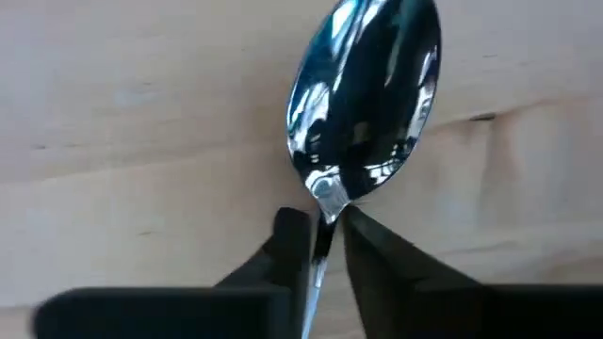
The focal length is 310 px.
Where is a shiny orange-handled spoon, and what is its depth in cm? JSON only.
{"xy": [363, 104], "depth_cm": 8.6}
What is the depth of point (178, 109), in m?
0.10
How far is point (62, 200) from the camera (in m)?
0.10
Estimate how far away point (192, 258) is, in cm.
10.8
